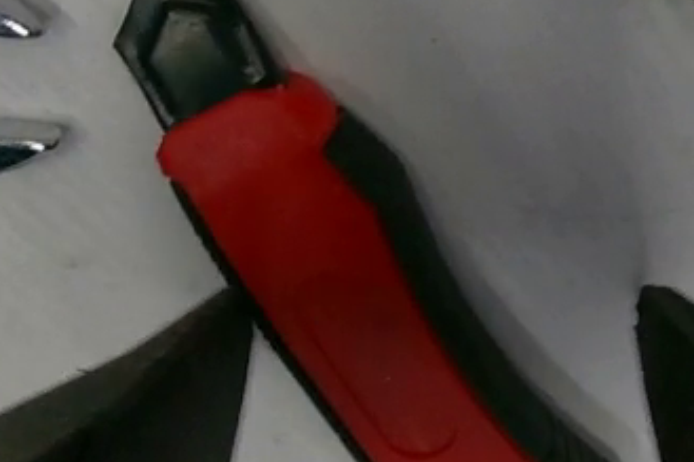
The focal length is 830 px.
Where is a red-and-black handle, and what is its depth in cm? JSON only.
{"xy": [302, 205], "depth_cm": 12.5}
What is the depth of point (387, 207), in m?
0.128
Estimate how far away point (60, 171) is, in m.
0.135
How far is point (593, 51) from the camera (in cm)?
12.9
